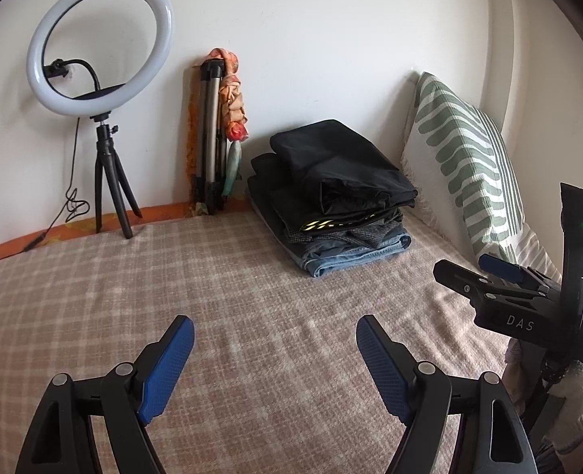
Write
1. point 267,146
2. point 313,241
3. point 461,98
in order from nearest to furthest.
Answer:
point 313,241
point 267,146
point 461,98

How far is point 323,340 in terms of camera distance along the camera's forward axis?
27.2 centimetres

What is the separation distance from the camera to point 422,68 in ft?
1.82

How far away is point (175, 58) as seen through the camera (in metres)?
0.34

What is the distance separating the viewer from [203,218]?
0.44 meters

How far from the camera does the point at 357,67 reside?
495mm

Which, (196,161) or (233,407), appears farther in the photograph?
(196,161)

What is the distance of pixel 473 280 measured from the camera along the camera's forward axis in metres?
0.13

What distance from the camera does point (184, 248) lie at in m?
0.37

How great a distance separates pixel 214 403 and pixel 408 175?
0.68 meters

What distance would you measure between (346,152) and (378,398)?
1.310 ft

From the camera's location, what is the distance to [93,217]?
421mm

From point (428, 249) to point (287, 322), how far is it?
37.8cm

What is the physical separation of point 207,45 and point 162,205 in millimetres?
354

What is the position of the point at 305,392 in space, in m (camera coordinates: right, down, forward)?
(0.017, 0.156, 0.215)

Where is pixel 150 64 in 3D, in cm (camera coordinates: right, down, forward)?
(-20.9, -27.1, 26.7)

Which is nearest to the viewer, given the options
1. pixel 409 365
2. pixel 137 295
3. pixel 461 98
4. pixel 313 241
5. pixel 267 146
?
pixel 409 365

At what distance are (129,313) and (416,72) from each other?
35.15 inches

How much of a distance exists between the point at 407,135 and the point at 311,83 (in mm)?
355

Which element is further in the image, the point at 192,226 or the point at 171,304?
the point at 192,226

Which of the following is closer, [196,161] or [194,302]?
[194,302]

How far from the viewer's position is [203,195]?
0.46 metres

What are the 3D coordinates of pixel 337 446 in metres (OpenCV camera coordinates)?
(0.048, 0.194, 0.168)
